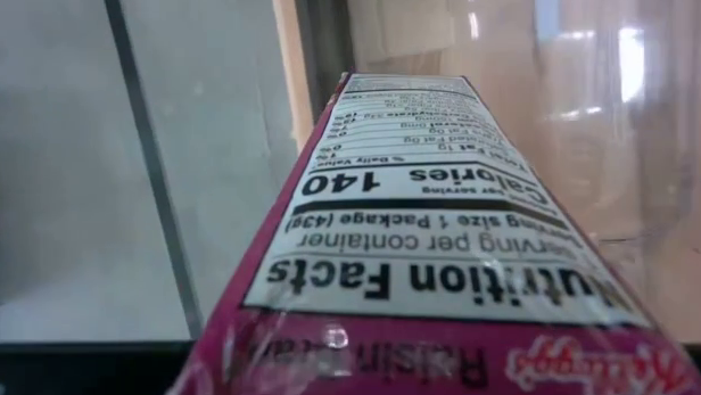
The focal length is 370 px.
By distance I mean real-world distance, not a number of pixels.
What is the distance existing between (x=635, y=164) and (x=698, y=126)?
0.086ft

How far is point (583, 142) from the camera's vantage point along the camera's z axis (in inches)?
6.74

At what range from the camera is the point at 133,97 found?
10.51 inches

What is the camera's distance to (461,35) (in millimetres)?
179

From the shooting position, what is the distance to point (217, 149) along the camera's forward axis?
252 millimetres

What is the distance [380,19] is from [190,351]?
7.49 inches

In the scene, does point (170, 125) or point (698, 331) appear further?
point (170, 125)

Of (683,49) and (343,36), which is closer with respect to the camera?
(683,49)

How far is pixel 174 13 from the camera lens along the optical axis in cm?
23.4

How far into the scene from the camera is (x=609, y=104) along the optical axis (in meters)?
0.164

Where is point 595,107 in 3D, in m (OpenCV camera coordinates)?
(0.112, -0.041, 0.166)

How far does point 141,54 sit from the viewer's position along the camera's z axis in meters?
0.253

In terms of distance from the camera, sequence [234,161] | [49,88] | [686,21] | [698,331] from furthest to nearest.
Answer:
1. [49,88]
2. [234,161]
3. [698,331]
4. [686,21]

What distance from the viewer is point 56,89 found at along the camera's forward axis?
0.965 feet

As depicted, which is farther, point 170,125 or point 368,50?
point 170,125

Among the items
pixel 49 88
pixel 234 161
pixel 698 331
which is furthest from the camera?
pixel 49 88

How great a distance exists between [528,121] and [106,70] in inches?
11.20

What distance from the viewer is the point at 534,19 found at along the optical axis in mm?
166

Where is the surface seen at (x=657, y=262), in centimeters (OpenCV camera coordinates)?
(14.6, 3.1, 17.1)

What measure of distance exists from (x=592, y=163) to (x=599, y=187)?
0.012 meters

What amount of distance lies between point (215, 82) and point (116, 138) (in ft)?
0.359

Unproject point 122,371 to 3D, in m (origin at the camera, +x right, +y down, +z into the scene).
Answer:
(-0.022, 0.017, 0.036)

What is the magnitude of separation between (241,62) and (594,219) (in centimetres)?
21.3
